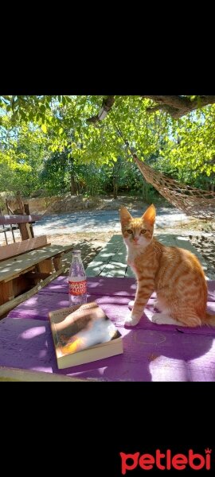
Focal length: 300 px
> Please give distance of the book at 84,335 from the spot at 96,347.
about 0.047m
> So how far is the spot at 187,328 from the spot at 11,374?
about 0.432m
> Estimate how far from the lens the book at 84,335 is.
about 0.678m
